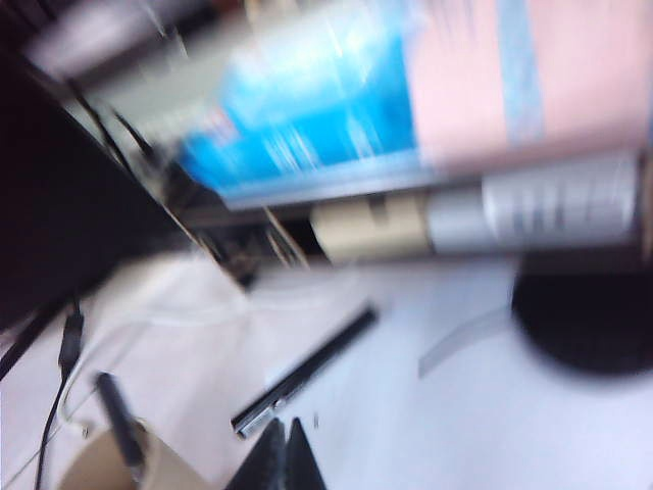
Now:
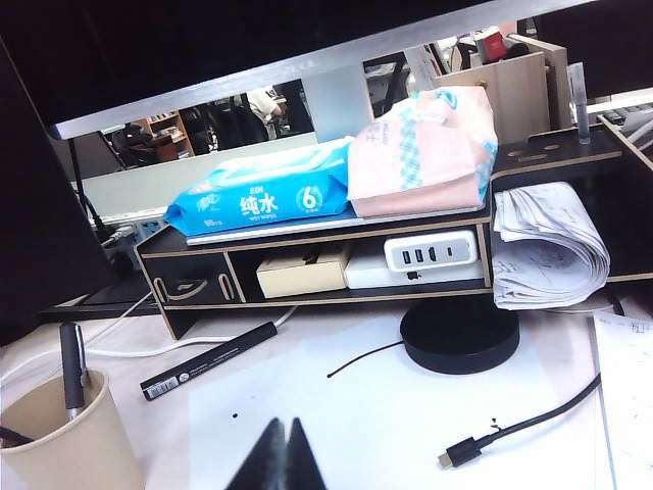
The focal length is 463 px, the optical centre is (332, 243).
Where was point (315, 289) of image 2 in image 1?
[390, 249]
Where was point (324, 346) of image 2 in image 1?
[410, 316]
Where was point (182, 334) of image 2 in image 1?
[250, 284]
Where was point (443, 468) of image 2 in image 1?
out of view
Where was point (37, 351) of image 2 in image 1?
[122, 306]
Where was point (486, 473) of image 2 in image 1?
out of view
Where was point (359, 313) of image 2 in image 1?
[450, 261]
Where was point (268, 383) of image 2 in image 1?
[349, 371]
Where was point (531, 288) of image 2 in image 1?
out of view
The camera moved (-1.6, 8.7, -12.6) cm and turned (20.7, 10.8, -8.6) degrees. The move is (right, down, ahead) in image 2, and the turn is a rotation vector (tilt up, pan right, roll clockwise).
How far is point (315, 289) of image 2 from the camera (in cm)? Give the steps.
In image 1: (390, 249)
Lens distortion: small
Without the rotation = (390, 249) rotated by (-20.7, -10.8, 8.6) degrees = (288, 427)
Shift in y = 427 − 289 = 138 px
Pixels from centre = 427 − 243 = 184 px
Depth = (focal length × move down − pixels from centre × move ahead) ÷ shift = (463 × 8.7 − 184 × (-12.6)) ÷ 138 = (4028.1 − (-2318.4)) ÷ 138 = 6346.5 ÷ 138 = 46.0 cm
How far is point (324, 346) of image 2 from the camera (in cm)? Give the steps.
In image 1: (410, 316)
Lens distortion: small
Without the rotation = (410, 316) rotated by (-20.7, -10.8, 8.6) degrees = (299, 510)
Shift in y = 510 − 346 = 164 px
Pixels from centre = 510 − 243 = 267 px
Depth = (focal length × move down − pixels from centre × move ahead) ÷ shift = (463 × 8.7 − 267 × (-12.6)) ÷ 164 = (4028.1 − (-3364.2)) ÷ 164 = 7392.3 ÷ 164 = 45.1 cm
